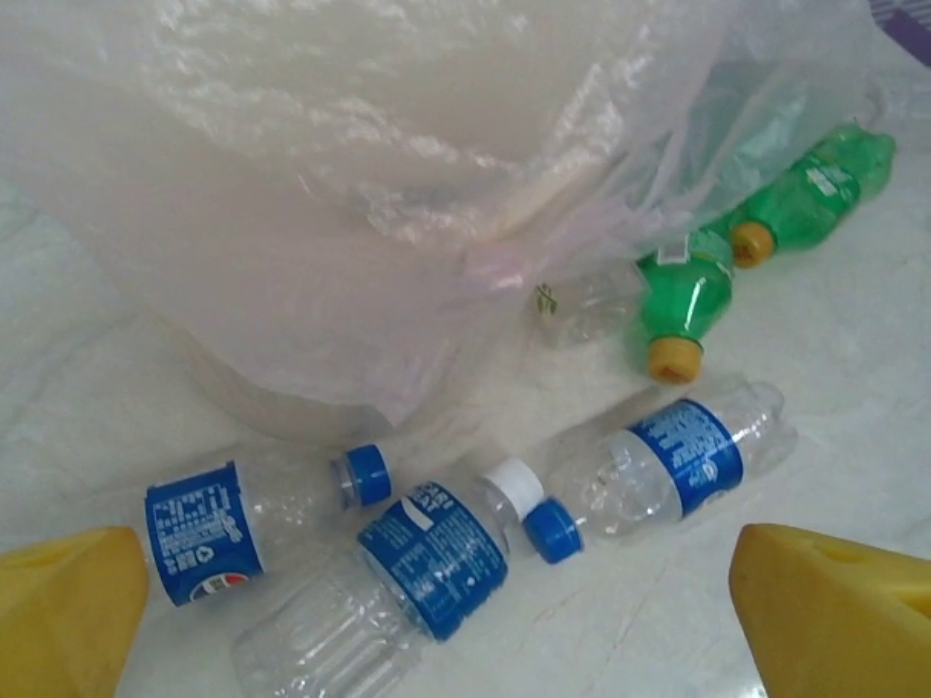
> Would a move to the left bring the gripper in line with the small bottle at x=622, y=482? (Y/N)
N
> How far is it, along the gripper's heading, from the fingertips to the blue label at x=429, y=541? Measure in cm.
about 13.2 centimetres
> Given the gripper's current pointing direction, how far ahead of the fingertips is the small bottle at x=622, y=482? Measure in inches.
about 6.7 inches
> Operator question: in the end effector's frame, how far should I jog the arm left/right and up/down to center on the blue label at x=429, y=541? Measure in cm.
0.2 centimetres to the left, 12.9 centimetres down
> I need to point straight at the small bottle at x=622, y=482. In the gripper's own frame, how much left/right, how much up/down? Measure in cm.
9.6 centimetres to the right, 12.9 centimetres down
